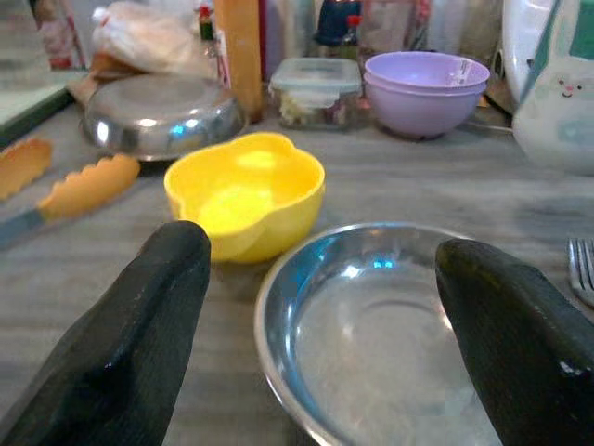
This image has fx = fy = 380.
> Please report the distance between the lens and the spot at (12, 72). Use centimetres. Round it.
53
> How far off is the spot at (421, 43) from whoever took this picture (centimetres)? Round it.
62
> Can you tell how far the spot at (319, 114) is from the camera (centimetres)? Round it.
47
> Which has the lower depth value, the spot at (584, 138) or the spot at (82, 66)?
spot at (584, 138)
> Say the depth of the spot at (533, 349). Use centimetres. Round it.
6
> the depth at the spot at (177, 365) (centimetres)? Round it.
8
